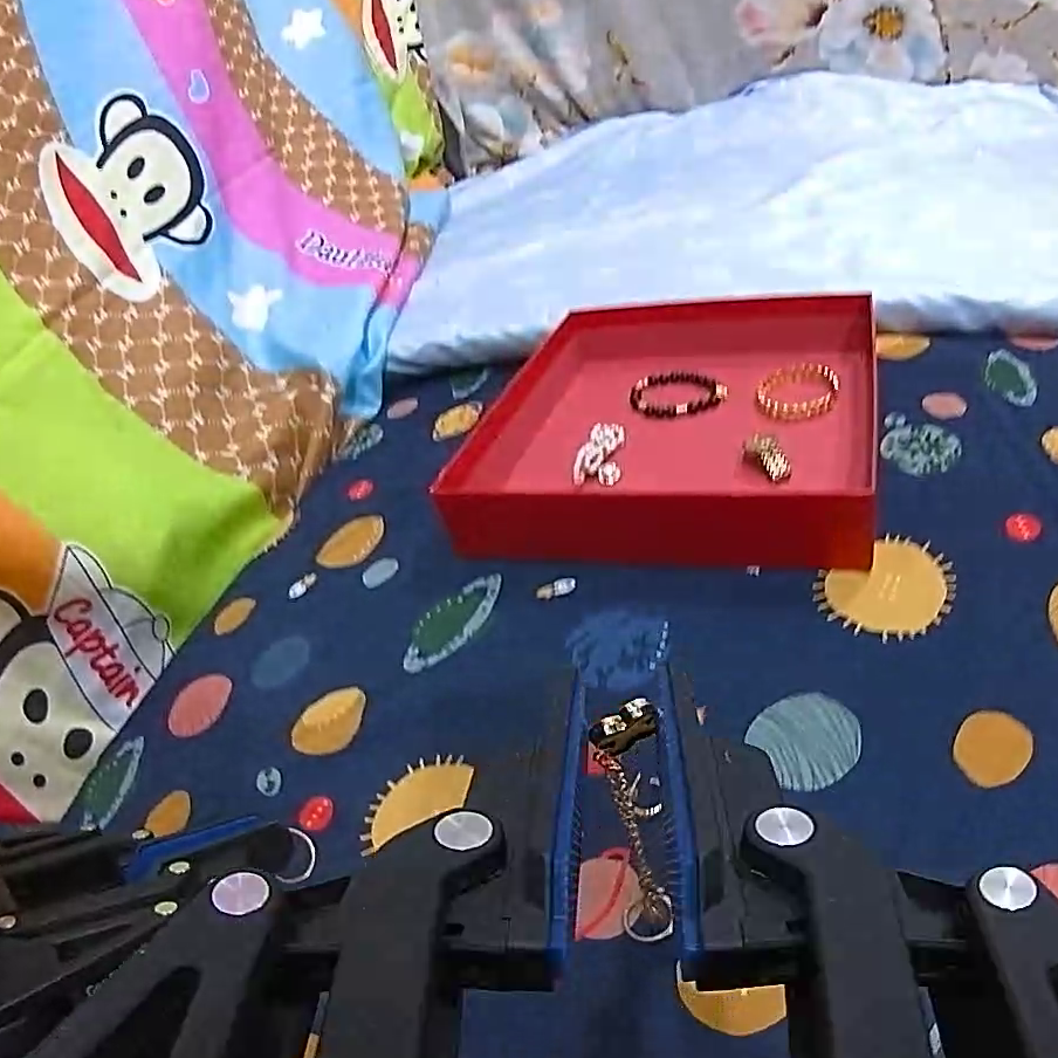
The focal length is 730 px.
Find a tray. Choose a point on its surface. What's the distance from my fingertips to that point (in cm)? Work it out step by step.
Where the fingertips would meet: pixel (629, 712), depth: about 12.9 cm
Tray: pixel (653, 522), depth: about 36.6 cm
Ahead = object depth - fingertip depth = 36.6 - 12.9 = 23.7 cm
Right of the fingertips: about 1.4 cm
Down from the fingertips: about -3.2 cm
Total distance = sqrt(ahead^2 + right^2 + down^2) = sqrt(23.7^2 + 1.4^2 + (-3.2)^2) = 24.0 cm
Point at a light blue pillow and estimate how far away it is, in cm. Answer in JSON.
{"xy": [913, 192], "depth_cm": 70.9}
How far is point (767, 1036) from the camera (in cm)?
19.3
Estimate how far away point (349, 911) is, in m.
0.062
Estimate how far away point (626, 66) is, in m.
1.120
